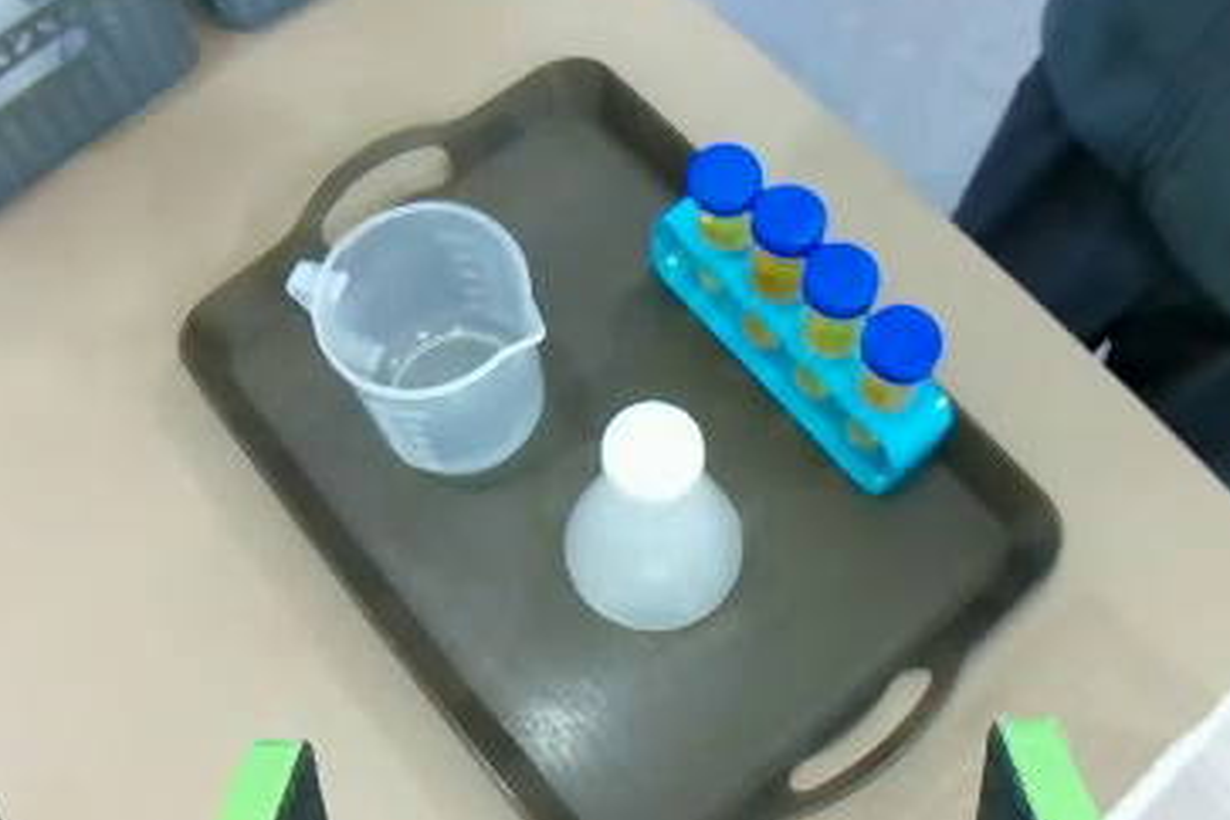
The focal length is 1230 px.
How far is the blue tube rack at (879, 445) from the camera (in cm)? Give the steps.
True size ≈ 17.5 cm
Edge pixels: (671, 209), (923, 460)
Apparent size = √((923 − 671)² + (460 − 209)²) = 356 px
Depth = focal length × true size ÷ apparent size = 1230 × 17.5 ÷ 356 = 60.5 cm
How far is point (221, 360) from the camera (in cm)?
63.7
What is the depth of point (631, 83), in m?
0.712
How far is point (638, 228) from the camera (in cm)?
66.8
